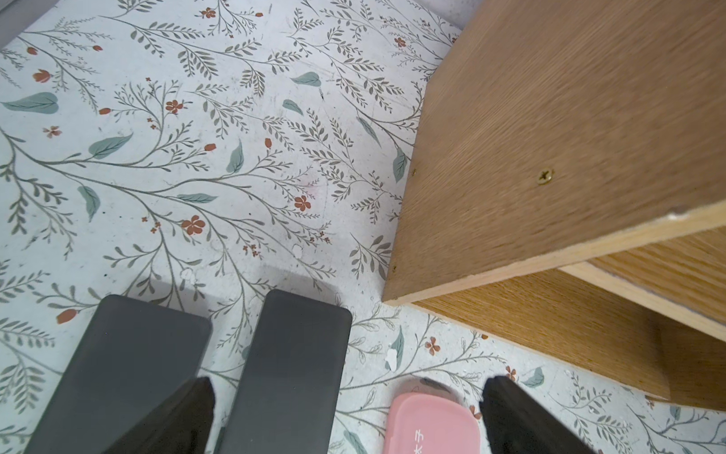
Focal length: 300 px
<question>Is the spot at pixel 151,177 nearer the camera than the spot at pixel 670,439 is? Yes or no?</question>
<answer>Yes.</answer>
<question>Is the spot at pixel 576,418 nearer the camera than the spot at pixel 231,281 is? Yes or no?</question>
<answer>No.</answer>
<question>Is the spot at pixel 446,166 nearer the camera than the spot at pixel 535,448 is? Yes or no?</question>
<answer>No.</answer>
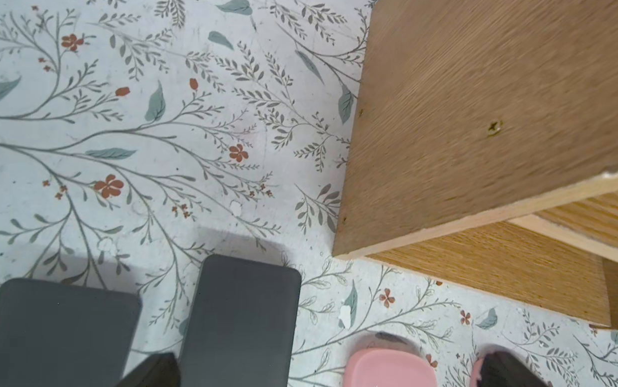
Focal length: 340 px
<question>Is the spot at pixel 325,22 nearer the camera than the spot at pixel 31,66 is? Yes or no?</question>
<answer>No.</answer>
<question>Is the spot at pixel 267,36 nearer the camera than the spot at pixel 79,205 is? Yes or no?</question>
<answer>No.</answer>
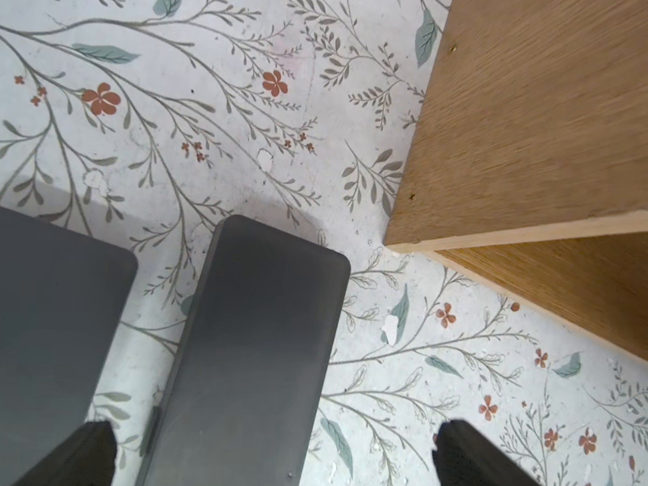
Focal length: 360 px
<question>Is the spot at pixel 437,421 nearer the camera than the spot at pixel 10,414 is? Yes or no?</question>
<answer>No.</answer>
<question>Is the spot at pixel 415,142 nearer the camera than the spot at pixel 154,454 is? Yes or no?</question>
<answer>No.</answer>
